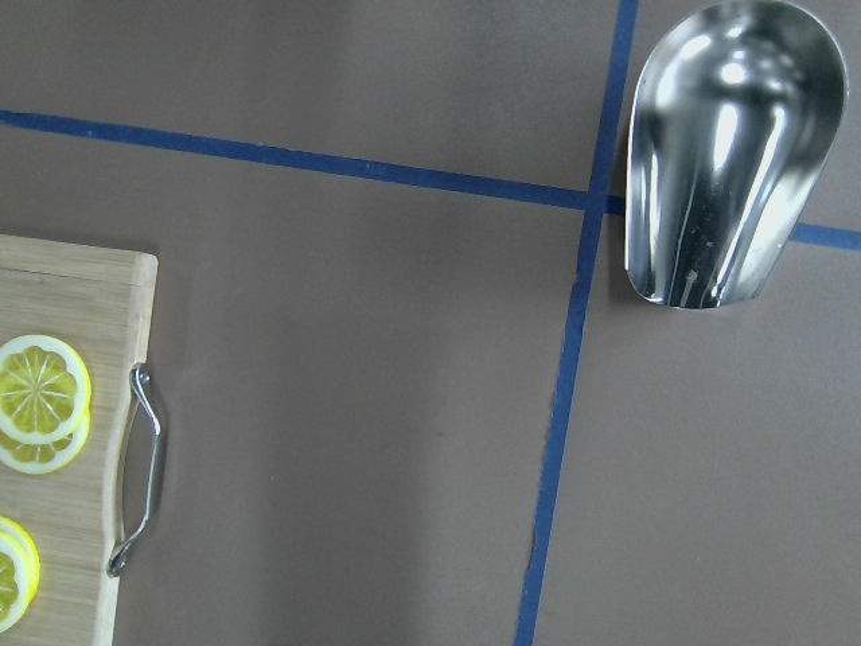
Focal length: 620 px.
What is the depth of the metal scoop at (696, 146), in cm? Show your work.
Actual size ≈ 9.2 cm
Edges: (629, 131), (818, 175)
Apparent size = √((818 − 629)² + (175 − 131)²) = 194 px
Distance from the camera = focal length × actual size ÷ apparent size = 620 × 9.2 ÷ 194 = 29.4 cm
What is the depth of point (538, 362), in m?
0.339
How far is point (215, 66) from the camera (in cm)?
35.1
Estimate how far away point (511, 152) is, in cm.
34.0
